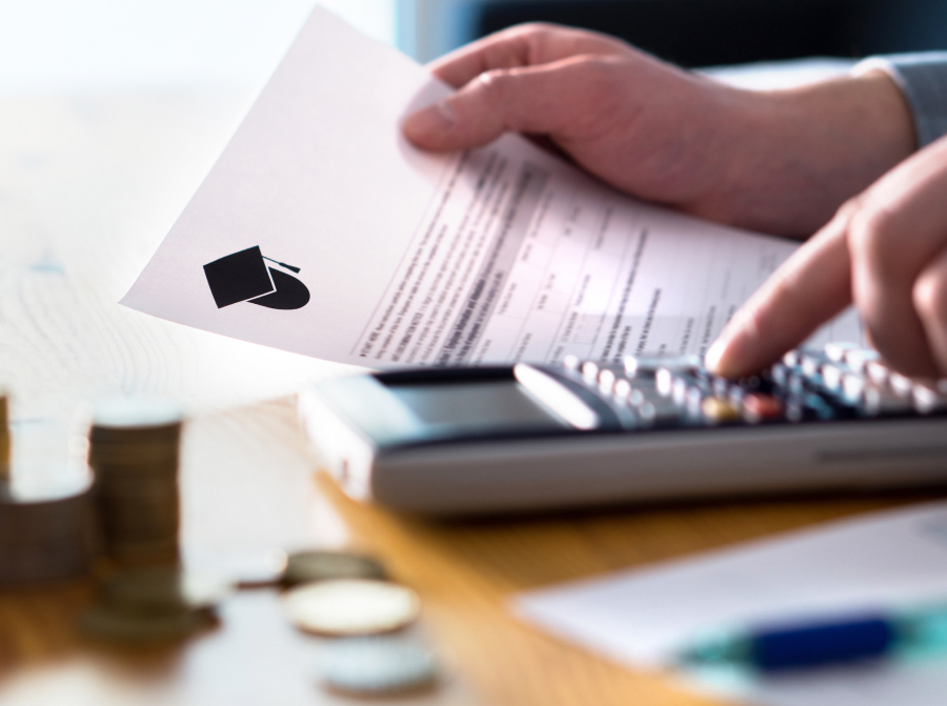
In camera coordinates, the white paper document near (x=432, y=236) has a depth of 55.3 centimeters.
